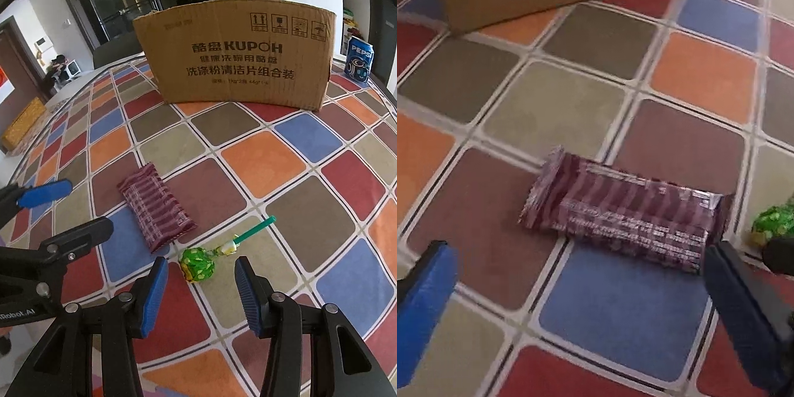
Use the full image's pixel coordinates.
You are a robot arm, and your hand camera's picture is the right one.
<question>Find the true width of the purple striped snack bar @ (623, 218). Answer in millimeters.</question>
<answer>about 37mm</answer>
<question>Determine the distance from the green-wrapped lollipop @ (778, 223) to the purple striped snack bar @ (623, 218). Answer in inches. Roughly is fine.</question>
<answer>about 3in</answer>
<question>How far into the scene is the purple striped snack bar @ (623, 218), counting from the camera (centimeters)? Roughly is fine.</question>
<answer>about 16cm</answer>
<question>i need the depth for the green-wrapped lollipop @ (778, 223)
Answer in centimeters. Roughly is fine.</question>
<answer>about 14cm</answer>
